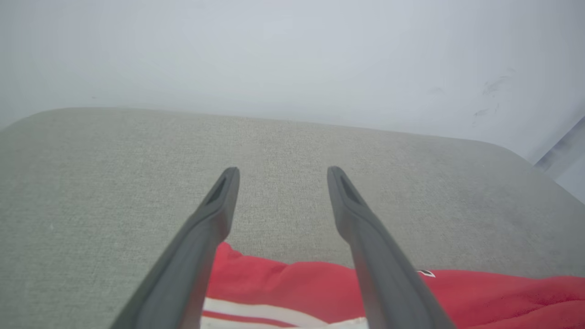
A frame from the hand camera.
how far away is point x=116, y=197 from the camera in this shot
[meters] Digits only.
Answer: 0.251
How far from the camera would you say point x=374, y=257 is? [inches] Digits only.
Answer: 2.5
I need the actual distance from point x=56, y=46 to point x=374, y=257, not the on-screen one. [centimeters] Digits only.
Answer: 74.1
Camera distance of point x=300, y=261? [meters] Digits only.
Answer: 0.226
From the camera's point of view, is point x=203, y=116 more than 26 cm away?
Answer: yes
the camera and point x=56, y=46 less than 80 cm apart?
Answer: yes
